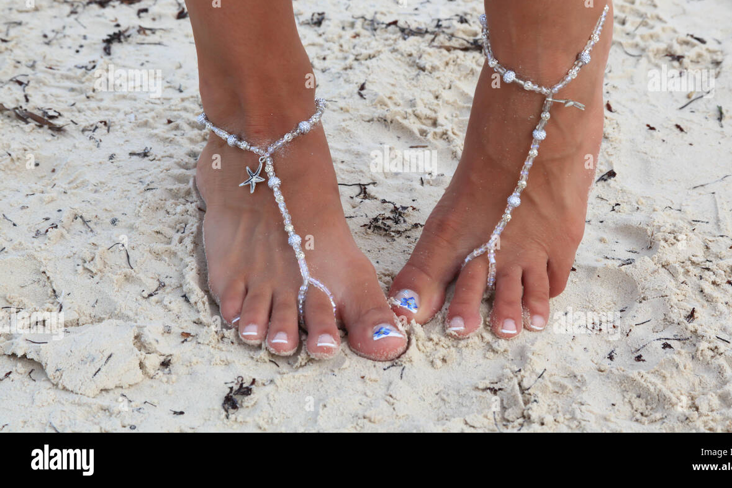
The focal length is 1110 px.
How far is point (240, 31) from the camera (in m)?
0.559
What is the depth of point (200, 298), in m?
0.593
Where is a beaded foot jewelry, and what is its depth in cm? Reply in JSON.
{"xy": [537, 131], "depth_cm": 60.4}
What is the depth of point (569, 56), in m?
0.596
